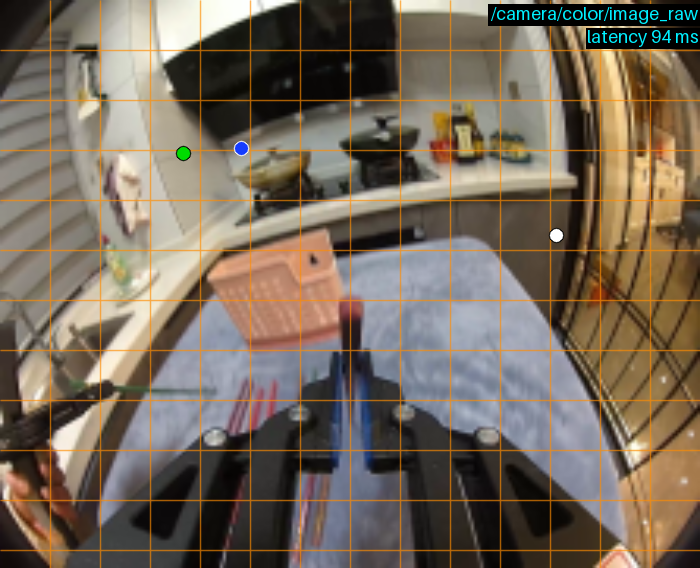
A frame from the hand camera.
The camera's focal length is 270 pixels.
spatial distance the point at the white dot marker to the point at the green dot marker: 1501 mm
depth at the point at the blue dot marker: 1154 mm
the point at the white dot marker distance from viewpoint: 821 mm
